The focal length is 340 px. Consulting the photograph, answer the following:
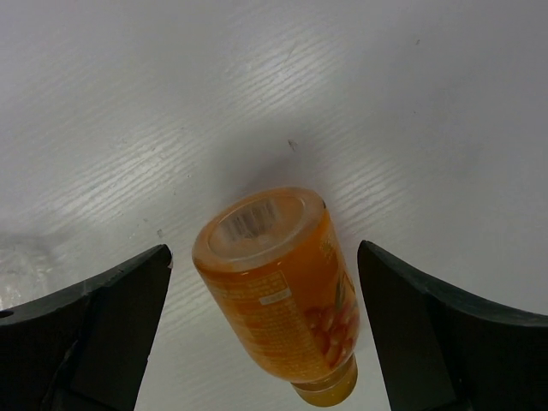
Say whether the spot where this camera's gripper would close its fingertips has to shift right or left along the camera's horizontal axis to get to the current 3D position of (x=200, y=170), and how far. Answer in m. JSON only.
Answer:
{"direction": "left", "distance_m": 0.037}

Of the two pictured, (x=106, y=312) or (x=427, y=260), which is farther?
(x=427, y=260)

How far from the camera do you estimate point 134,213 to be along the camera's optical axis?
0.19 metres

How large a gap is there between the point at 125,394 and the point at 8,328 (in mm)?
56

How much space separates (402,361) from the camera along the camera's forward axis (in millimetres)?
99

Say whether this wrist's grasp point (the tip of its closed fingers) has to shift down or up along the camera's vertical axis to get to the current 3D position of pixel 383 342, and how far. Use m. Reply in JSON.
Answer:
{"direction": "down", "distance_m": 0.028}

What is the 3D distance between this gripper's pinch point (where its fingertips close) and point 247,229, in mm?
13

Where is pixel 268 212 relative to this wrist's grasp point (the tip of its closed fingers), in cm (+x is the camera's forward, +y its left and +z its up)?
(1.0, -0.2, 1.7)

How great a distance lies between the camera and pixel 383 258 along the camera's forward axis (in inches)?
4.75

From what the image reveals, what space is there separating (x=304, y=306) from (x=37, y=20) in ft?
0.63

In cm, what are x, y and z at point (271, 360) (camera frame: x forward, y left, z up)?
(15.1, 0.2, -6.8)

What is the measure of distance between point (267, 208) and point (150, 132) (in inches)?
3.15

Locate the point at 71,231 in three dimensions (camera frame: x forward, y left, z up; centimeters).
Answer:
(19.5, 11.9, -1.4)

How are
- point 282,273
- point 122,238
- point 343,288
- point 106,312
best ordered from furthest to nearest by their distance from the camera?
point 122,238
point 343,288
point 282,273
point 106,312

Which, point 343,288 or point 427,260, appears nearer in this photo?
point 343,288

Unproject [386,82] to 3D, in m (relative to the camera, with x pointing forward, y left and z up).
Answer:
(0.183, -0.060, 0.068)

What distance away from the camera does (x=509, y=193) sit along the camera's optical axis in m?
0.20

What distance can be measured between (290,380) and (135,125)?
0.15 m

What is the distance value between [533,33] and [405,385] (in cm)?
19.6

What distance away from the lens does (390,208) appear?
0.20 metres

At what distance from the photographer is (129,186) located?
0.19m

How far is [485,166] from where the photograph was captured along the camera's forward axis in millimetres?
197

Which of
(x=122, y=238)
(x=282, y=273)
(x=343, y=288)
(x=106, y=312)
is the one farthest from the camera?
(x=122, y=238)

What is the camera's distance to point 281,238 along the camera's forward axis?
139 mm

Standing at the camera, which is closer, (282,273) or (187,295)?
(282,273)

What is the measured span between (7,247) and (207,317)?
4.88 inches

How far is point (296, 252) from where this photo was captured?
131 mm
